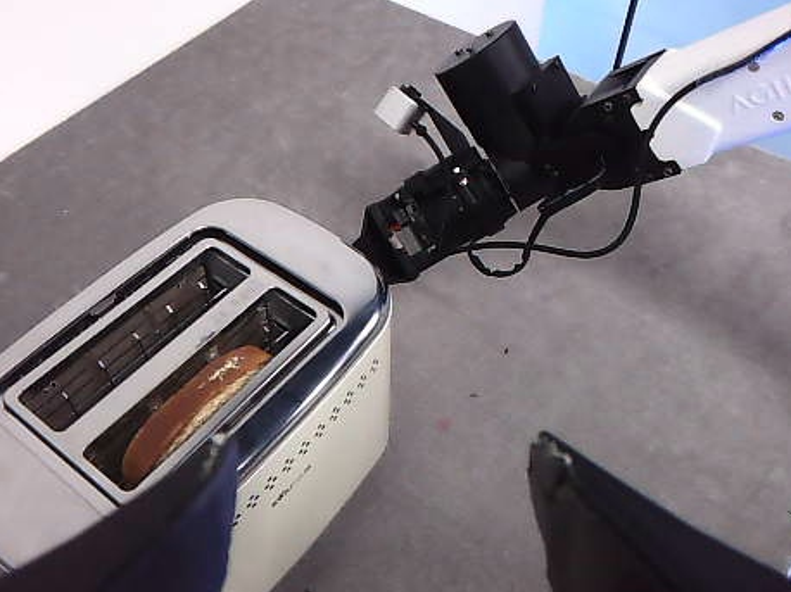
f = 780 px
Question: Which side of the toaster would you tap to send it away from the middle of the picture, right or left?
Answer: right

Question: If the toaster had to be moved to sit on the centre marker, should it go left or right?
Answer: right

